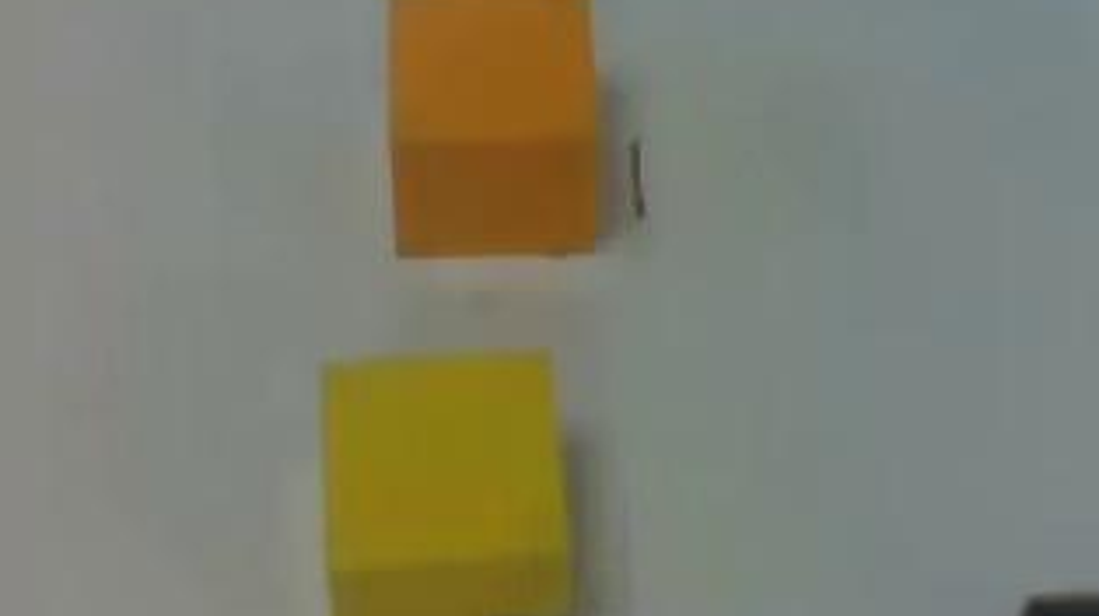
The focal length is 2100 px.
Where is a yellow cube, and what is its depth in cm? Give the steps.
Pixel: (446, 484)
Opposite edges: (327, 518), (564, 499)
Apparent size = sqrt((564 - 327)^2 + (518 - 499)^2) = 238 px
Physical size ≈ 3.9 cm
Distance = focal length * physical size / apparent size = 2100 * 3.9 / 238 = 34.4 cm
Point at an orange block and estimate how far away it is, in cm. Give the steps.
Pixel: (491, 71)
Opposite edges: (393, 120), (596, 120)
Apparent size = 596 - 393 = 203 px
Physical size ≈ 3.8 cm
Distance = focal length * physical size / apparent size = 2100 * 3.8 / 203 = 39.3 cm
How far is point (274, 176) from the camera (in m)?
0.428
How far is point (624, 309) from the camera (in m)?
0.416
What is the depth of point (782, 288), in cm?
42.2
